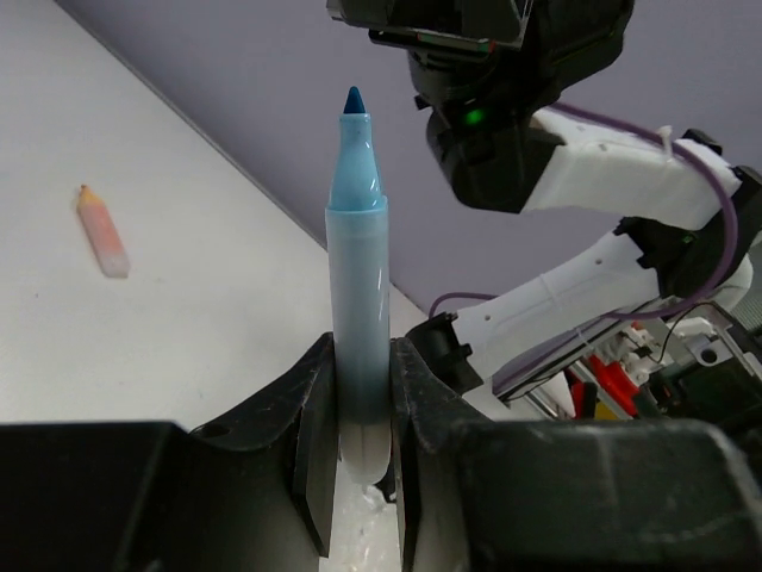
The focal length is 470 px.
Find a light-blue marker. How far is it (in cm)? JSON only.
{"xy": [358, 211], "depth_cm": 10.4}
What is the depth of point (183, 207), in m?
0.547
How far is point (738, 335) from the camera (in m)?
0.617
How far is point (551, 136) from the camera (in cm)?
30.4
